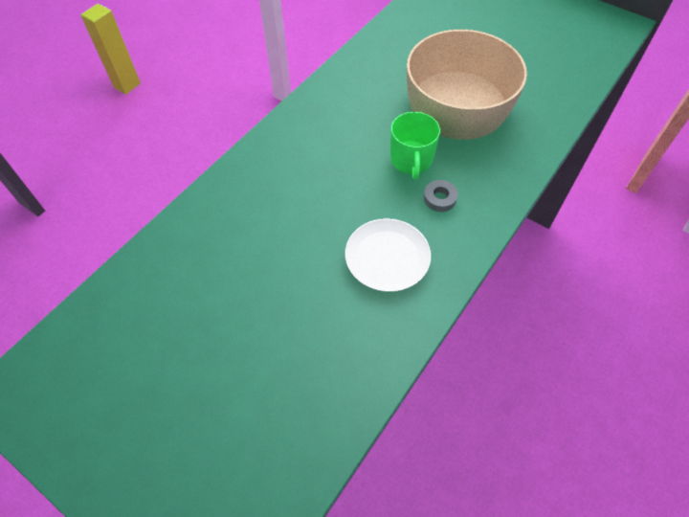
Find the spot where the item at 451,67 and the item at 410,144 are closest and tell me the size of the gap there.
~1 inch.

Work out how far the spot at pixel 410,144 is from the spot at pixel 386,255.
~11 inches.

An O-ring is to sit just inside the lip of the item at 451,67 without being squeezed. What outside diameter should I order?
~10 inches.

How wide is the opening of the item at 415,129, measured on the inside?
~4 inches.

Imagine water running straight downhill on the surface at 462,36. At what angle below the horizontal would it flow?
~88 degrees.

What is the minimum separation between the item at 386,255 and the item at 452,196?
~3 inches.

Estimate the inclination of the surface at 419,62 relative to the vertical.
~8 degrees.

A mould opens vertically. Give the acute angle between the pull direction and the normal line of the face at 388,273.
~0 degrees.

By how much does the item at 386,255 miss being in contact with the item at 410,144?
~4 inches.

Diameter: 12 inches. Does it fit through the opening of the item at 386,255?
No.

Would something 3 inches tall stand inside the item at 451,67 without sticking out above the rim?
Yes.

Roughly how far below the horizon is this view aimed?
~58 degrees.

